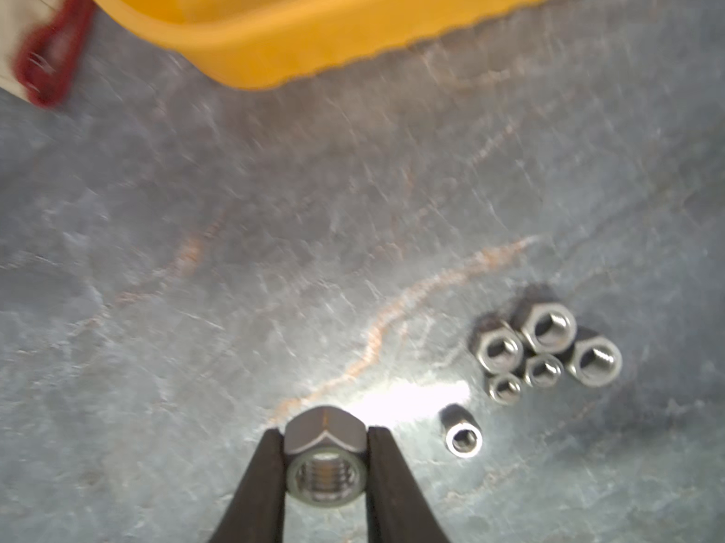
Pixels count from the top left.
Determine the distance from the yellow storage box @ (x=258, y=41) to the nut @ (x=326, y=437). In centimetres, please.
11.8
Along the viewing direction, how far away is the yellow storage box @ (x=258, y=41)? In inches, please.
4.2
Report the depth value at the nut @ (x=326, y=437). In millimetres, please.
82
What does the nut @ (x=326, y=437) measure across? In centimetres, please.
2.1
